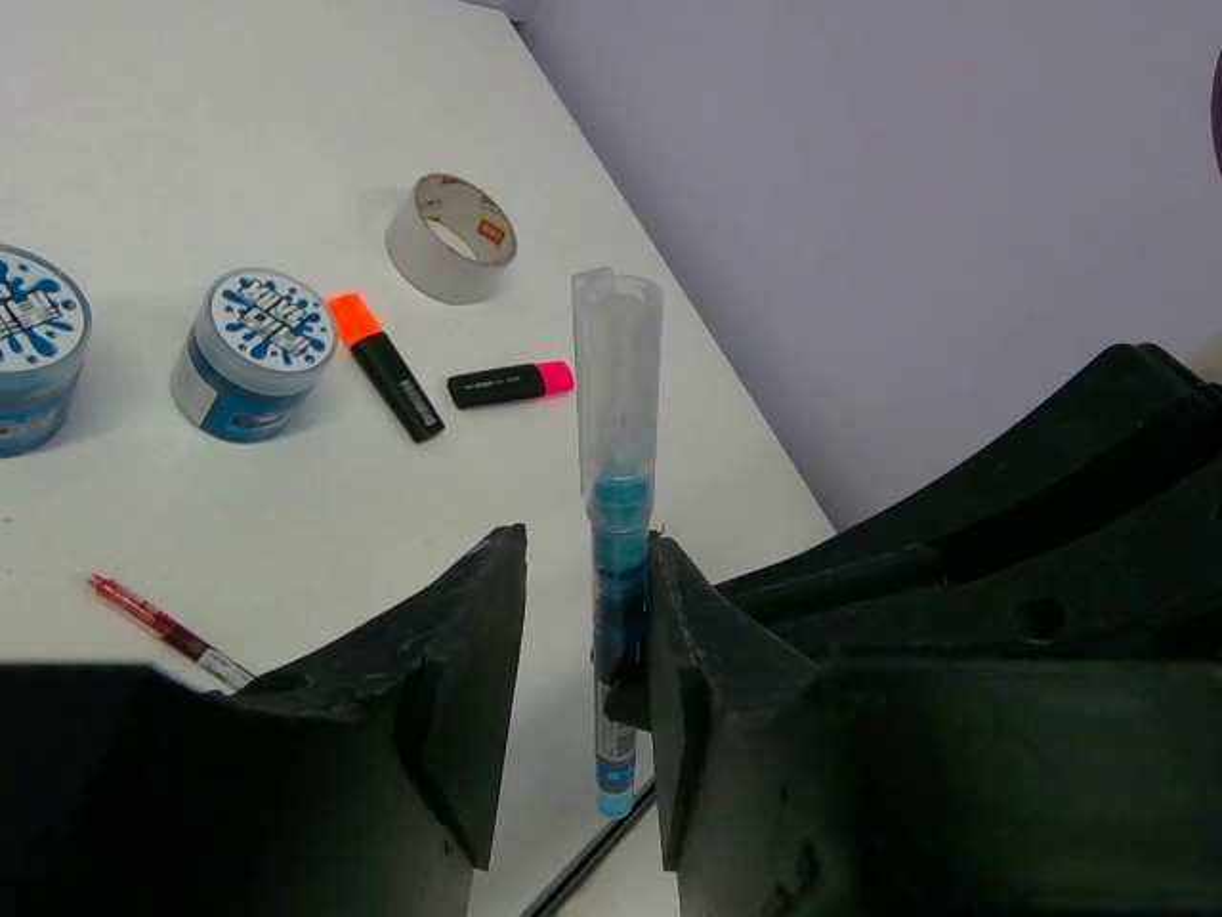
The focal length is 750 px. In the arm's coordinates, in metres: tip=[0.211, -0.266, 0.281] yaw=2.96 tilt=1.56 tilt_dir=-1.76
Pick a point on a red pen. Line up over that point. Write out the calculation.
Red pen: pixel (111, 593)
Where the gripper would land: (198, 810)
Gap right in the image ≈ -0.065 m
Gap up in the image ≈ 0.077 m
Image right, in the arm's axes = (cos(yaw), sin(yaw)) = (cos(2.96), sin(2.96)) = (-0.984, 0.181)
Image up, in the arm's axes = (-sin(yaw), cos(yaw)) = (-0.181, -0.984)
Move = gap right · image right + gap up · image up = -0.065 · (-0.984, 0.181) + 0.077 · (-0.181, -0.984) = (0.050, -0.088) m
Target = tip + move = (0.211, -0.266) + (0.050, -0.088) = (0.261, -0.354) m
Distance to move = √(0.050² + (-0.088)²) = 0.101 m
Lined up before the move (within 0.02 m)? 0.101 ≥ 0.02, so no
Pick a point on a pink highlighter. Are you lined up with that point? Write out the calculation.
Pink highlighter: pixel (527, 381)
Where the gripper would land: (198, 810)
Gap right in the image ≈ 0.118 m
Gap up in the image ≈ 0.305 m
Image right, in the arm's axes = (cos(yaw), sin(yaw)) = (cos(2.96), sin(2.96)) = (-0.984, 0.181)
Image up, in the arm's axes = (-sin(yaw), cos(yaw)) = (-0.181, -0.984)
Move = gap right · image right + gap up · image up = 0.118 · (-0.984, 0.181) + 0.305 · (-0.181, -0.984) = (-0.171, -0.279) m
Target = tip + move = (0.211, -0.266) + (-0.171, -0.279) = (0.040, -0.545) m
Distance to move = √((-0.171)² + (-0.279)²) = 0.327 m
Lined up (within 0.02 m)? 0.327 ≥ 0.02, so no
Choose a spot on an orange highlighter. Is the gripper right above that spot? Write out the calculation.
Orange highlighter: pixel (363, 335)
Where the gripper would land: (198, 810)
Gap right in the image ≈ 0.000 m
Gap up in the image ≈ 0.276 m
Image right, in the arm's axes = (cos(yaw), sin(yaw)) = (cos(2.96), sin(2.96)) = (-0.984, 0.181)
Image up, in the arm's axes = (-sin(yaw), cos(yaw)) = (-0.181, -0.984)
Move = gap right · image right + gap up · image up = 0.000 · (-0.984, 0.181) + 0.276 · (-0.181, -0.984) = (-0.050, -0.272) m
Target = tip + move = (0.211, -0.266) + (-0.050, -0.272) = (0.161, -0.538) m
Distance to move = √((-0.050)² + (-0.272)²) = 0.277 m
Lined up (within 0.02 m)? 0.277 ≥ 0.02, so no
